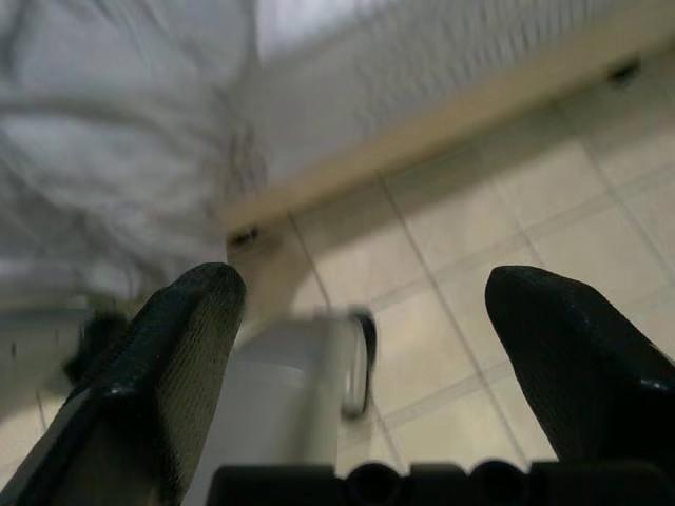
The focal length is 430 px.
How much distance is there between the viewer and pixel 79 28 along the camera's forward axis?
11.43 inches

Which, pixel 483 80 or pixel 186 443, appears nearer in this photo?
pixel 186 443

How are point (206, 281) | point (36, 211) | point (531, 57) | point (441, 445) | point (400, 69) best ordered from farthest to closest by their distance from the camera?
1. point (441, 445)
2. point (531, 57)
3. point (400, 69)
4. point (36, 211)
5. point (206, 281)

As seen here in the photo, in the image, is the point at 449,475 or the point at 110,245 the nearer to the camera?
the point at 449,475

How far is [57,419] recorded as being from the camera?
2.21 inches

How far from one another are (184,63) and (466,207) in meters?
0.541

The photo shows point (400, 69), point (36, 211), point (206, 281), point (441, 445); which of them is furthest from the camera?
point (441, 445)

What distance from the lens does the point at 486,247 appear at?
718mm

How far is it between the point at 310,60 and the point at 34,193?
0.273m

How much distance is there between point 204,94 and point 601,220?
2.216 ft

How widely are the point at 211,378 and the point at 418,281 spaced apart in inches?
25.62

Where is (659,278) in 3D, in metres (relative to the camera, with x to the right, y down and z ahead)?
(0.521, 0.049, 0.691)

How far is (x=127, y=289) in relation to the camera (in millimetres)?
447

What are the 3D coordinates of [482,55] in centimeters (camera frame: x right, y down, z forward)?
(16.9, -22.6, 49.9)

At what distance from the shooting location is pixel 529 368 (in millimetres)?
84

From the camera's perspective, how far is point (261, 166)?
1.630 feet

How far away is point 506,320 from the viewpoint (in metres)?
0.096

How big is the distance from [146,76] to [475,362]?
59.7cm

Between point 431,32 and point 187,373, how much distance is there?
1.494 ft

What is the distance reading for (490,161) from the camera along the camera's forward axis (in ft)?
2.477

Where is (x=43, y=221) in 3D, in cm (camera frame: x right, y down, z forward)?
(-27.2, -2.5, 39.5)

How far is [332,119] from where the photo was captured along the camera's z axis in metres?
0.483

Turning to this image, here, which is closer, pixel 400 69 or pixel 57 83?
pixel 57 83
